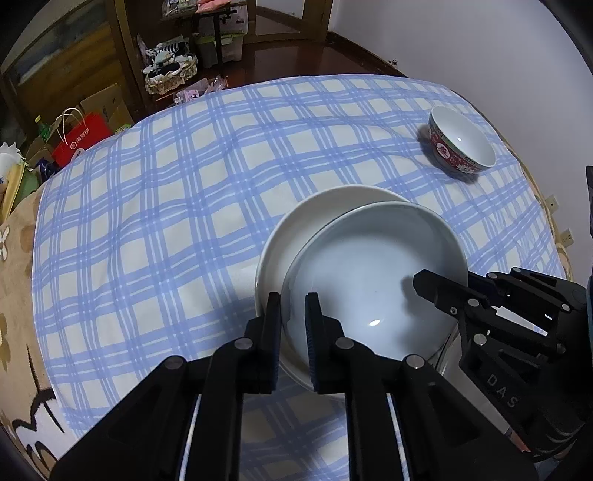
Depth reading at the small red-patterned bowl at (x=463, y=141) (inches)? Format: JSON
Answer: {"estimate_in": 9.9}
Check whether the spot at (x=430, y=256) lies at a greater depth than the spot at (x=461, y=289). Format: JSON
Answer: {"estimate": true}
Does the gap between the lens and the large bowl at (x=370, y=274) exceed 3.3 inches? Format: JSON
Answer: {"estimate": true}
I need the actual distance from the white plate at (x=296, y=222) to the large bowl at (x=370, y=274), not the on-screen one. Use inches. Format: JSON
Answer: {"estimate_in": 2.3}
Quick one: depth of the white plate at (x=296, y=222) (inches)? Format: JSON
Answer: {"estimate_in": 5.5}
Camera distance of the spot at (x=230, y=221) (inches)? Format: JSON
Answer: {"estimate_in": 7.7}
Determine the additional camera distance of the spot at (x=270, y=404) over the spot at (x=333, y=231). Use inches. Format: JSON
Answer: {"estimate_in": 0.8}
